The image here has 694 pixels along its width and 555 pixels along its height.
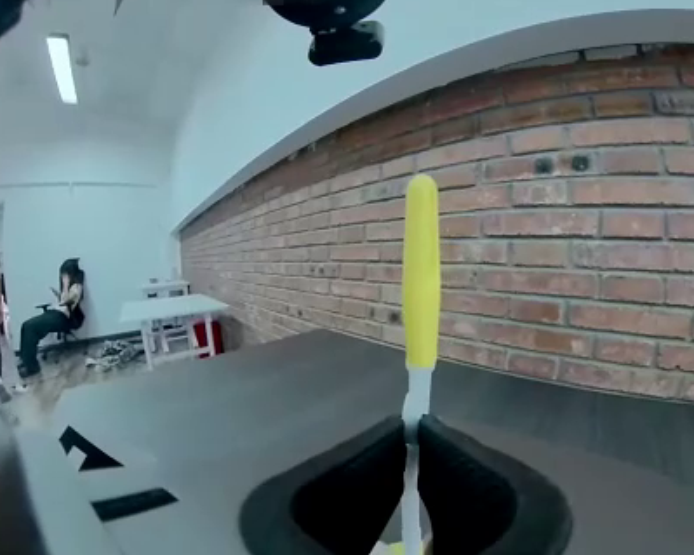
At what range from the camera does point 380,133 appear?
0.705 metres

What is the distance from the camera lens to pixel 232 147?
4.140ft

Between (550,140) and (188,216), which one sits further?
(188,216)

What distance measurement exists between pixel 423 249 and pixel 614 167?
1.629 ft

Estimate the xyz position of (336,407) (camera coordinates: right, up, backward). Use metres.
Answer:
(-0.026, -0.230, -0.446)

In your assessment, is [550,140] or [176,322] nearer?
[550,140]

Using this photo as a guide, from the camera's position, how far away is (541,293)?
411 millimetres

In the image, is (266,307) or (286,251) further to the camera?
(266,307)

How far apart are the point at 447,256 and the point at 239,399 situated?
0.539 metres

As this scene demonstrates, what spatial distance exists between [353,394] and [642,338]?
0.557 meters

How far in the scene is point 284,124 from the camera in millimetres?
848

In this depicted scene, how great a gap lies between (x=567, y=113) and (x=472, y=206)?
0.277 m

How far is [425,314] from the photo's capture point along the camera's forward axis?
0.110 m

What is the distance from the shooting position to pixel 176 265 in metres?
3.318

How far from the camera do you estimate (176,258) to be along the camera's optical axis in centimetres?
334.7

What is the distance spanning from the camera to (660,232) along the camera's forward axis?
0.775 ft

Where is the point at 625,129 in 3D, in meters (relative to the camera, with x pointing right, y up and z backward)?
(0.468, 0.280, -0.261)

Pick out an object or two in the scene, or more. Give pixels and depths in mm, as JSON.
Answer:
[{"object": "brush", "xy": [420, 279], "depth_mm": 110}]
